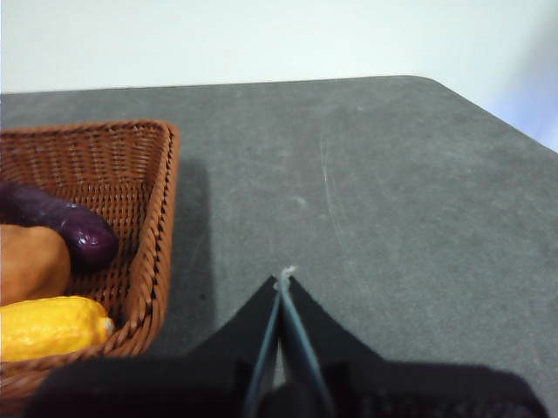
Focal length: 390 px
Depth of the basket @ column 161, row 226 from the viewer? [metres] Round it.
Approximately 0.25 metres.

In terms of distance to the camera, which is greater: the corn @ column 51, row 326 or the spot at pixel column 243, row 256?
The spot at pixel column 243, row 256 is farther.

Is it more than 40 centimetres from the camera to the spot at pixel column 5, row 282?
No.

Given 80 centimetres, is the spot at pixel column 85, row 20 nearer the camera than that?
Yes.

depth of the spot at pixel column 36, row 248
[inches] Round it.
Roughly 9 inches from the viewpoint.

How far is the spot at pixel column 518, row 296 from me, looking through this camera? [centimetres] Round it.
Around 29 centimetres.

